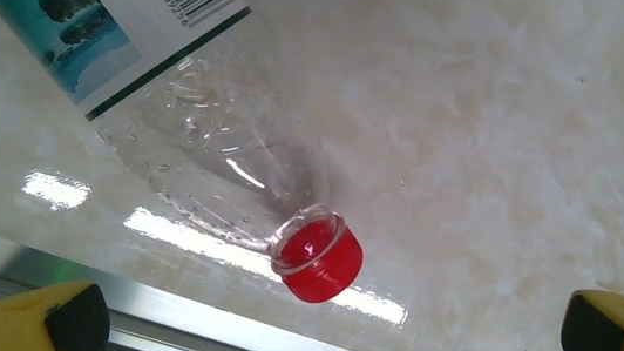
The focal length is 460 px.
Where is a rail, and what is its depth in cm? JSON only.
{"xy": [199, 341], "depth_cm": 21.0}
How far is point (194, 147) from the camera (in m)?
0.151
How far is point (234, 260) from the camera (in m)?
0.204
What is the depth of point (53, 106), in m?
0.173
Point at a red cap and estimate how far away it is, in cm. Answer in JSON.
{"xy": [318, 260], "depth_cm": 16.4}
